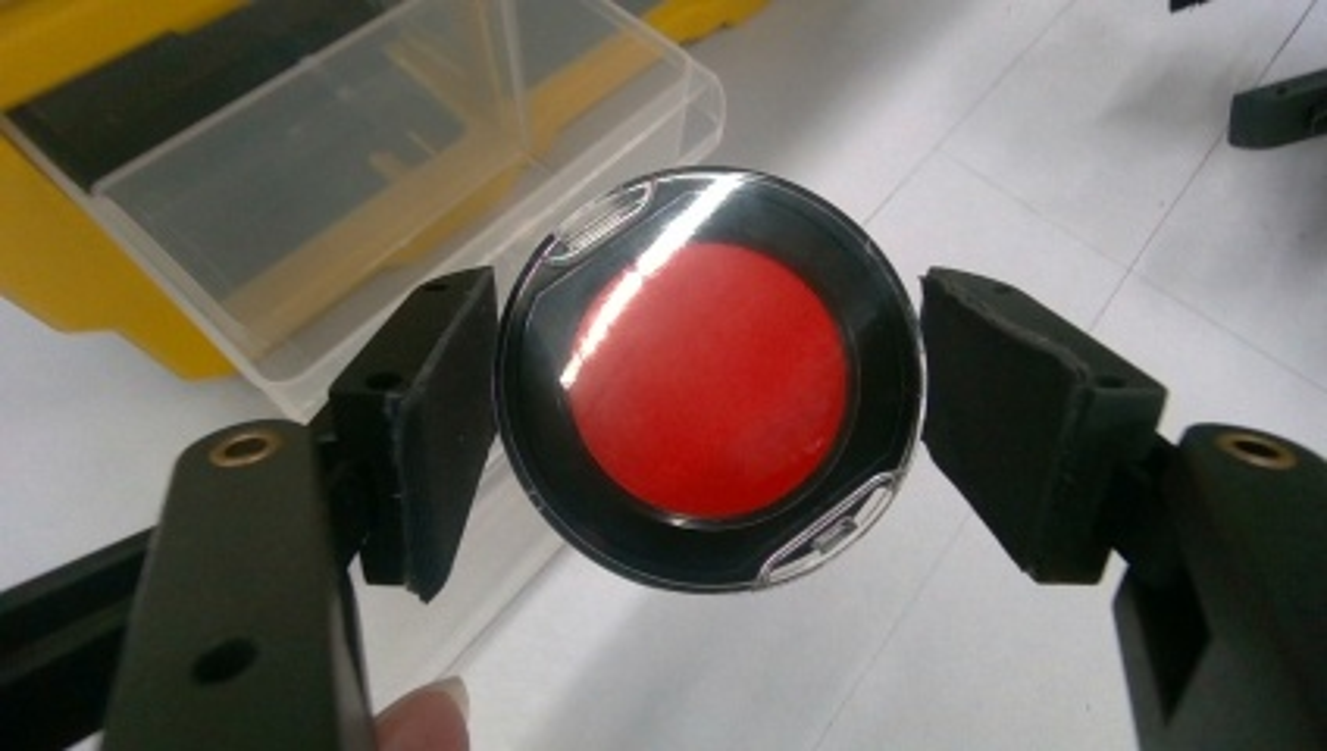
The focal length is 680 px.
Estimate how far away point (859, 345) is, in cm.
9.1
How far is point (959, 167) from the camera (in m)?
0.294
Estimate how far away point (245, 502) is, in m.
0.064
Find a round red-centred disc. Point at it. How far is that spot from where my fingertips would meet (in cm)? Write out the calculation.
Where the fingertips would meet: pixel (693, 346), depth ≈ 10.8 cm
Round red-centred disc: pixel (705, 367), depth ≈ 9.0 cm
Ahead = object depth - fingertip depth = 9.0 - 10.8 = -1.8 cm
Right of the fingertips ≈ 0.1 cm
Down from the fingertips ≈ 0.4 cm
Straight-line distance = √(ahead² + right² + down²) = √((-1.8)² + 0.1² + 0.4²) = 1.8 cm
